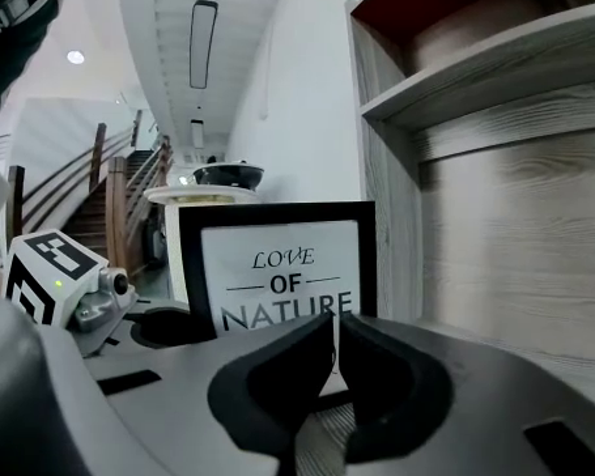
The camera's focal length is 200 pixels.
Measured from the camera, point (272, 60) is 103.9 cm away.
Measured from the camera, point (475, 80) is 11.3 cm away.
Measured from the camera, point (433, 124) is 22.7 cm away.
Measured from the camera, point (160, 186) is 312.9 cm away.
